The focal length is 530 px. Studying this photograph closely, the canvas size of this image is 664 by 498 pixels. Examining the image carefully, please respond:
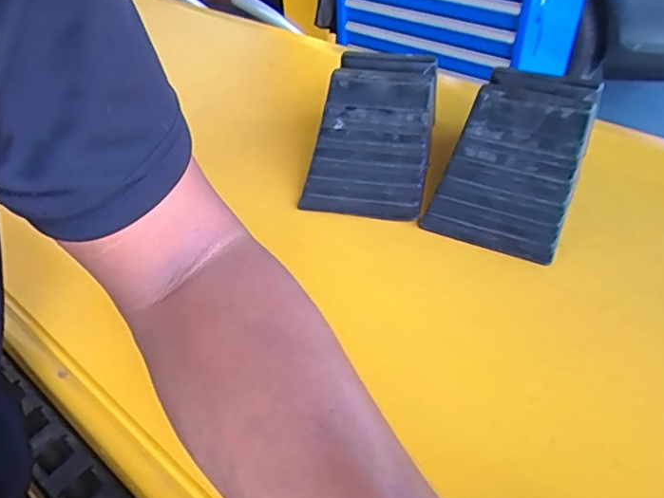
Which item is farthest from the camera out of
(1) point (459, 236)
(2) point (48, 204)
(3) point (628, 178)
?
(3) point (628, 178)

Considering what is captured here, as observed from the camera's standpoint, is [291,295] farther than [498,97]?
No

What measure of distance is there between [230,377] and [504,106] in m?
0.325

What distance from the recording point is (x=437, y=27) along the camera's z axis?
5.555 feet

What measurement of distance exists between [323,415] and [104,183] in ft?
0.450

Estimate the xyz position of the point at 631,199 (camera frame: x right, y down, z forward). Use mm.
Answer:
(246, -41, 431)

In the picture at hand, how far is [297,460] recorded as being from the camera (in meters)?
0.218

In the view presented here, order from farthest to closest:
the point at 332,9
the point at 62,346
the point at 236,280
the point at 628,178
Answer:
1. the point at 332,9
2. the point at 628,178
3. the point at 62,346
4. the point at 236,280

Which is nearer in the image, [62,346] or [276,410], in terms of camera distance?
[276,410]

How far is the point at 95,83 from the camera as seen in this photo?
0.211 metres

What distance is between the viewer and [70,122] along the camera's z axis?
8.31 inches

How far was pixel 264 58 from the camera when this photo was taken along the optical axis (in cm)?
69.4

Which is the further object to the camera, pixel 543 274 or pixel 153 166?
pixel 543 274

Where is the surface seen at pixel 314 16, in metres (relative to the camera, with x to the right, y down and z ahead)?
(-0.060, -0.825, 1.856)

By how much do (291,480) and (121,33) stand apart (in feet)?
0.654

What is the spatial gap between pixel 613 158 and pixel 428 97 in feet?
0.607

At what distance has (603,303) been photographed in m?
0.354

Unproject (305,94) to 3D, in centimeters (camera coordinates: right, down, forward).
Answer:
(-3.0, -17.3, 58.5)

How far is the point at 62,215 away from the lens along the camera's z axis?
22.9 cm

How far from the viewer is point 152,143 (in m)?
0.237

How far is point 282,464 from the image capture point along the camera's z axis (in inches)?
8.66

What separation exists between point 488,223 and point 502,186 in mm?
35

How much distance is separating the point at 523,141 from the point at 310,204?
0.179m
